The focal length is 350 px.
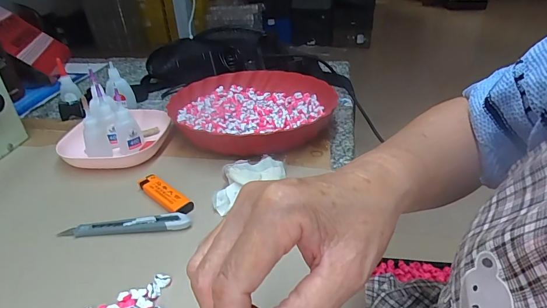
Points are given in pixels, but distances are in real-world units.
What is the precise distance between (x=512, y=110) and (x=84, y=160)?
46.0 centimetres

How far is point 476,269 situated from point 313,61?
0.52m

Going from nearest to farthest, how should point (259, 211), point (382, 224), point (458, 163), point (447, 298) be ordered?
point (259, 211), point (382, 224), point (447, 298), point (458, 163)

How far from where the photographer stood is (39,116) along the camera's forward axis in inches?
25.09

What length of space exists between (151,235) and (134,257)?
2.9cm

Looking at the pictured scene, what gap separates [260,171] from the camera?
0.40m

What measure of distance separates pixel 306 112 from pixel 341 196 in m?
0.39

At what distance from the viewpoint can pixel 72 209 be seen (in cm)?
41.1

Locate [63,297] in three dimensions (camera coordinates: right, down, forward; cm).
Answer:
(-18.3, 12.5, 31.0)

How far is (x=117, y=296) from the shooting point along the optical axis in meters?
0.29

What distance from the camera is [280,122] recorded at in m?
0.51

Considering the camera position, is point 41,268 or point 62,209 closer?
point 41,268

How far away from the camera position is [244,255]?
0.15 m

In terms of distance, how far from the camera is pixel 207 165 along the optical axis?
46.5 cm

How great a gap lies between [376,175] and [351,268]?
0.195ft

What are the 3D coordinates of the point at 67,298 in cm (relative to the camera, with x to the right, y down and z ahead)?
(-17.8, 12.6, 30.7)

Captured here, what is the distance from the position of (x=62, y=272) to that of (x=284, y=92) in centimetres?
42.8

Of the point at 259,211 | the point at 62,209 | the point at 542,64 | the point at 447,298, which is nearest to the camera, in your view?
the point at 259,211

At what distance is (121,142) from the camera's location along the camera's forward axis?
19.23 inches

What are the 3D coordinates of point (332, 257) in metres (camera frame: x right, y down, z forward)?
(0.027, 0.048, 0.165)

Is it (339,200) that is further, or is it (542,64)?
(542,64)

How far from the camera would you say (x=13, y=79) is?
69.2 cm

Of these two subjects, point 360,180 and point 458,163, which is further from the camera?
point 458,163
